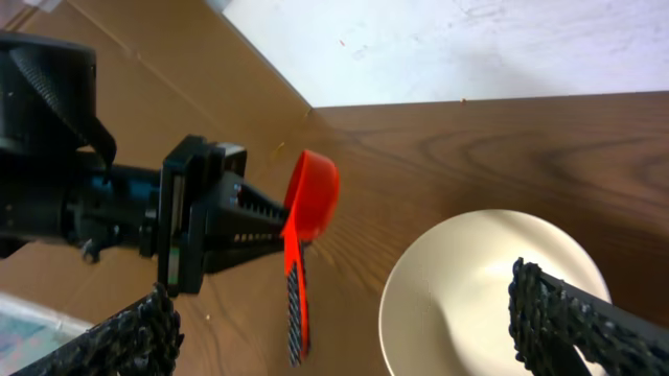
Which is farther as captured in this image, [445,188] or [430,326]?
[445,188]

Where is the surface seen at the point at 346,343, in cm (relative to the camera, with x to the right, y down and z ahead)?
(1.9, 20.1, 43.4)

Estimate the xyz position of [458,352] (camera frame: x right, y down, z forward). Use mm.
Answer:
(113, 148, 300)

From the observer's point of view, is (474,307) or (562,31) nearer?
(474,307)

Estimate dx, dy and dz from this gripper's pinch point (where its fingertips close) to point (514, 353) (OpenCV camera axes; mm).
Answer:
(46, 7, -12)

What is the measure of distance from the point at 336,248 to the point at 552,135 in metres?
0.344

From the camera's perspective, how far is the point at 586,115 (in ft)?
1.313

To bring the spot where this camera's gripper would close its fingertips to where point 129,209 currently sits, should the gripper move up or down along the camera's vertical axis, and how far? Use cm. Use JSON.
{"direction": "up", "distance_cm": 2.1}

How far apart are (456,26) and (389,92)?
9.67 inches

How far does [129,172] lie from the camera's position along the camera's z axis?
0.213 metres

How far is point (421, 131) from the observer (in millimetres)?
595

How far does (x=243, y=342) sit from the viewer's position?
57.1cm

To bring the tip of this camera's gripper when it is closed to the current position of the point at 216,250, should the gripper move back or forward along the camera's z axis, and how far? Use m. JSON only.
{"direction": "forward", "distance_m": 0.120}

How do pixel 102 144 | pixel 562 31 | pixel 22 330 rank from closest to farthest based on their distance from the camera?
1. pixel 102 144
2. pixel 562 31
3. pixel 22 330

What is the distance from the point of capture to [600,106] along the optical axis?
394mm

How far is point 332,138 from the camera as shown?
80.6 centimetres

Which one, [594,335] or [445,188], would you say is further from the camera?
[445,188]

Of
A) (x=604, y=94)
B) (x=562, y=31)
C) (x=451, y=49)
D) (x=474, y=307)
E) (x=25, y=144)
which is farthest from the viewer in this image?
(x=451, y=49)

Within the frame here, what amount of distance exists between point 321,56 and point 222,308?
22.26 inches

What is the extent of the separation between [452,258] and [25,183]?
0.326m

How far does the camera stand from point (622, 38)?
33.8 centimetres

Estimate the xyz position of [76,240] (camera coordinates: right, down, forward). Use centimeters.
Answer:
(-15.2, 3.2, 20.0)

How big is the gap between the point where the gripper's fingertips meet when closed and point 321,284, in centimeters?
45.1

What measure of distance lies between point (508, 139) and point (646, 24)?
0.574 feet

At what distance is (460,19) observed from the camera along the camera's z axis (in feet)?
1.425

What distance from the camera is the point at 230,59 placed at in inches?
34.32

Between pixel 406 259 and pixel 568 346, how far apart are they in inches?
10.26
